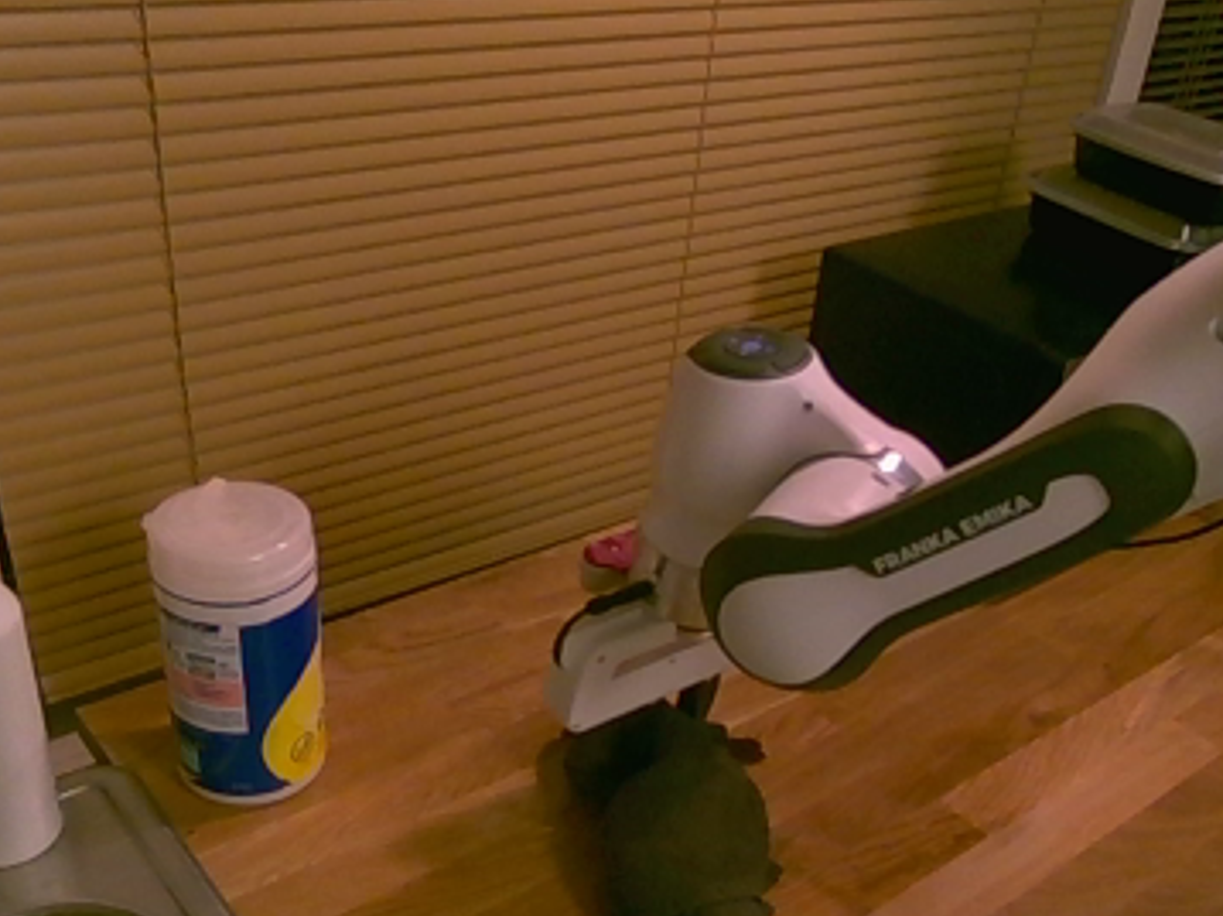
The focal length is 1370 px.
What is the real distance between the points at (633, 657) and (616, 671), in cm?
1.4
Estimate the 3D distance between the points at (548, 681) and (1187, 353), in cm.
42.4
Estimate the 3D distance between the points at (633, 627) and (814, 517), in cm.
17.7
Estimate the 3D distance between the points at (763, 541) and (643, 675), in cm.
20.1
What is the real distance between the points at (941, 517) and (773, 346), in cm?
17.3
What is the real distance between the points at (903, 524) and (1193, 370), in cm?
14.0
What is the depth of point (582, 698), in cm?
83.9
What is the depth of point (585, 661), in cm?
82.4
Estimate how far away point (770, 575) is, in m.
0.679
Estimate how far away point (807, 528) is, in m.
0.685
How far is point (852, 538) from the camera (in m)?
0.658
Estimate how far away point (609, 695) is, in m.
0.854
